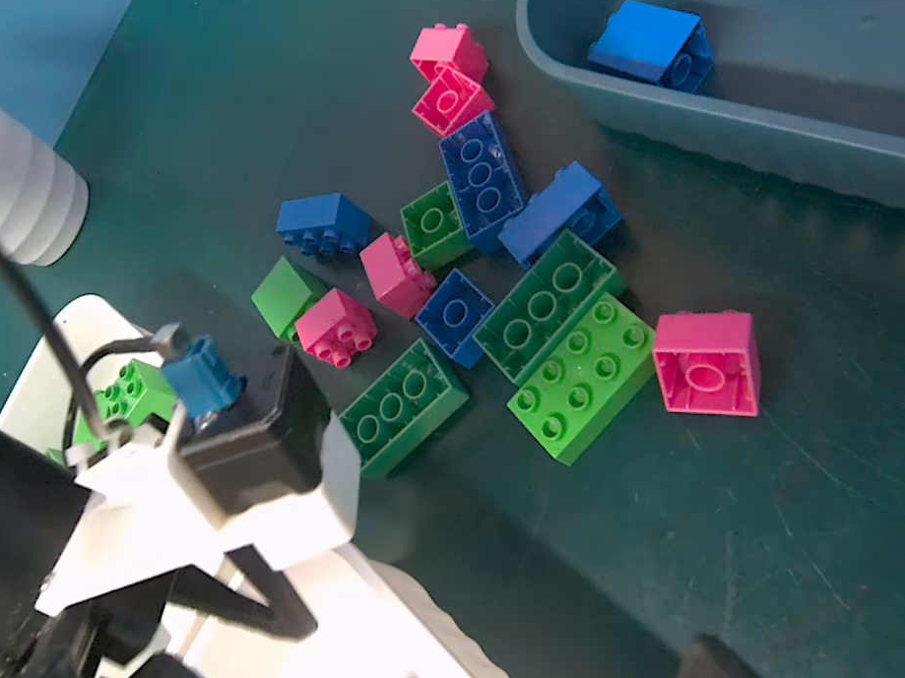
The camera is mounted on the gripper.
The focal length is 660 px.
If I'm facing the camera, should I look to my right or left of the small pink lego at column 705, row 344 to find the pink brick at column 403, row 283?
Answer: right
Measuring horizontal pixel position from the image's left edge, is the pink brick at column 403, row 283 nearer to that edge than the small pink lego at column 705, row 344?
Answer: yes
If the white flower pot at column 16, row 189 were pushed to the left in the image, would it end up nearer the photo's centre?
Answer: no
